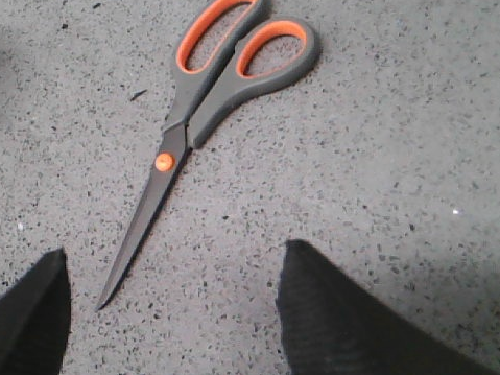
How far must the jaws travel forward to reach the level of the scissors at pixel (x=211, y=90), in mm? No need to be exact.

177 mm

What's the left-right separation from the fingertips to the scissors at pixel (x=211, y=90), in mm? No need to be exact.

right 21 mm

